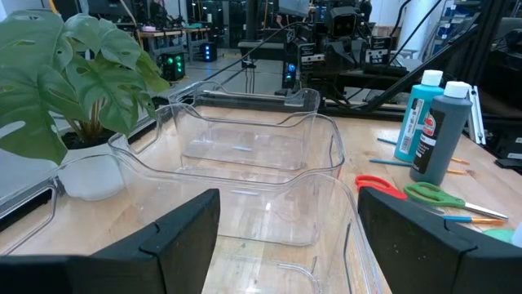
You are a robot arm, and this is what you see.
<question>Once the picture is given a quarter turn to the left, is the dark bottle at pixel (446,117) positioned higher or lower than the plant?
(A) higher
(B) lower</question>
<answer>(A)</answer>
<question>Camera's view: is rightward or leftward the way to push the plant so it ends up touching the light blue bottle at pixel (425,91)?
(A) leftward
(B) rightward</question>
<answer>(B)</answer>
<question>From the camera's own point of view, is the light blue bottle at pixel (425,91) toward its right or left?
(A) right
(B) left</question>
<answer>(A)</answer>
